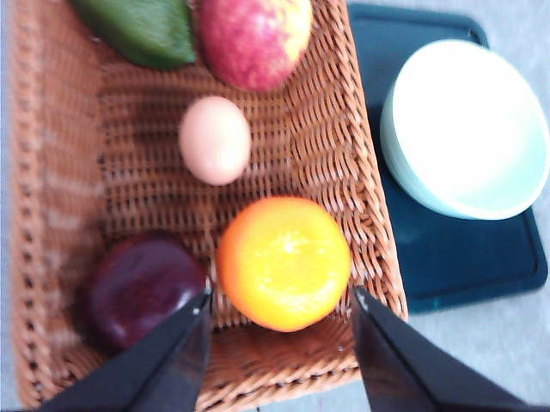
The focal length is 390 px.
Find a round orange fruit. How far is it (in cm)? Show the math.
Pixel: (284, 257)
Opposite edges: (237, 215), (331, 309)
Span in the image = sqrt((331 - 237)^2 + (309 - 215)^2) = 133 px
True span ≈ 7.5 cm
Distance = focal length * true span / span in the image = 390 * 7.5 / 133 = 22.0 cm
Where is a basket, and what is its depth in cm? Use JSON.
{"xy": [100, 176], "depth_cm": 24.3}
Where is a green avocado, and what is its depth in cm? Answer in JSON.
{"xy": [149, 32], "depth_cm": 23.3}
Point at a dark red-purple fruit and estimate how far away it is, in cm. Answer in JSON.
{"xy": [148, 276], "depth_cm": 18.6}
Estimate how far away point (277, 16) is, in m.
0.229
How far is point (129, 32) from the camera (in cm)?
23.1
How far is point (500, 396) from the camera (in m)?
0.072
